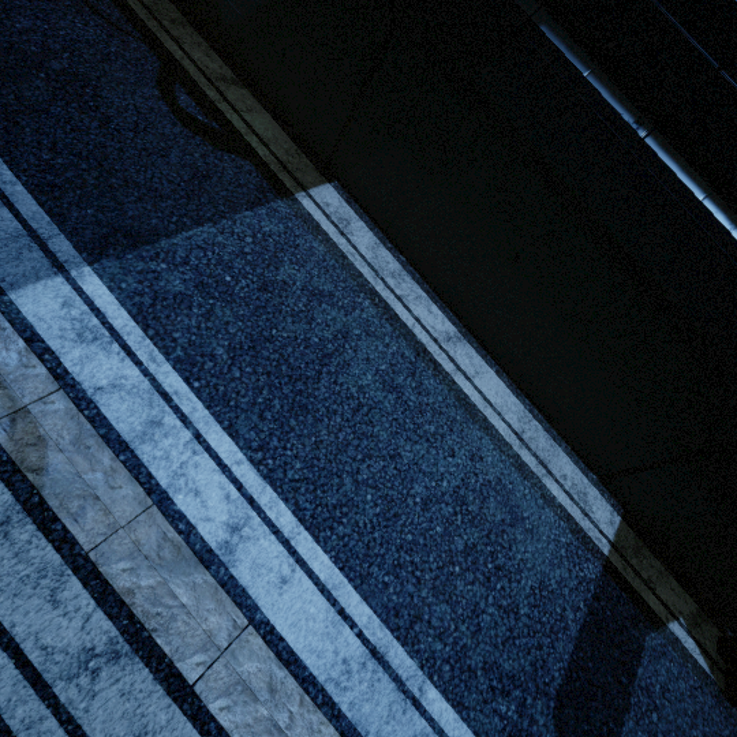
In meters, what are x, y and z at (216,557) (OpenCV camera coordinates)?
(-1.28, 1.60, 3.68)

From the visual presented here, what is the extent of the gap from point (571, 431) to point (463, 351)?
1.87m

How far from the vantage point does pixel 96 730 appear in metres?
2.89

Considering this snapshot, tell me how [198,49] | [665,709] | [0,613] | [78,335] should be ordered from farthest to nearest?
1. [198,49]
2. [665,709]
3. [78,335]
4. [0,613]

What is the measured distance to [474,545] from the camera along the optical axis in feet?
15.9

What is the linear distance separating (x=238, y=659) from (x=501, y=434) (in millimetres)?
3915

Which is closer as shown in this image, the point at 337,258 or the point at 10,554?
the point at 10,554

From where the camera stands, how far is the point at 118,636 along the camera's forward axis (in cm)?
316

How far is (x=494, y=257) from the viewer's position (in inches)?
218

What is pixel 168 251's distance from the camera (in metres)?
4.69

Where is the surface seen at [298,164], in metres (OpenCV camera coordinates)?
(-1.01, -2.94, 6.27)

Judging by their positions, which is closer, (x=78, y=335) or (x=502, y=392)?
(x=78, y=335)

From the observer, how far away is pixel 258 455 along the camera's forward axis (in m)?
4.19

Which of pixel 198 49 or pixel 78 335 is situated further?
pixel 198 49

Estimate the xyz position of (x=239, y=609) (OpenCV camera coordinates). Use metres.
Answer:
(-1.06, 1.98, 3.58)

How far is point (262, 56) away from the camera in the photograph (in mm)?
6208

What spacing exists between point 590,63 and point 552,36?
1.39 ft

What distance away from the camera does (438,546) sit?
465cm

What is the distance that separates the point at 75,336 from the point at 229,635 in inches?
114

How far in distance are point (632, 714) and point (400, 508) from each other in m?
3.45

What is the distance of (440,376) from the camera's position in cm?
574

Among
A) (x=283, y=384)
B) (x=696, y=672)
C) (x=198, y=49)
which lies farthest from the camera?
(x=198, y=49)

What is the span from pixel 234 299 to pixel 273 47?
12.8ft
